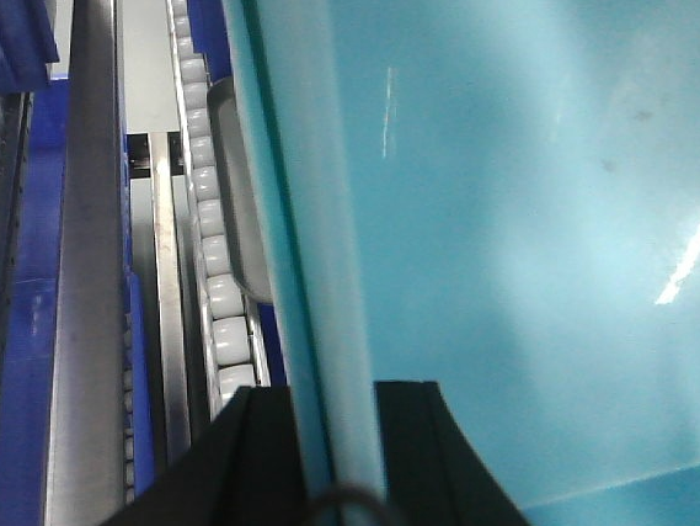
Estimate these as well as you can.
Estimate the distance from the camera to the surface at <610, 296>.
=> 20.7cm
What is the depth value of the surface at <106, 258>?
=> 39.1cm
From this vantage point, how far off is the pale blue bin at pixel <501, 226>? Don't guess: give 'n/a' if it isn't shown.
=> 19.9cm
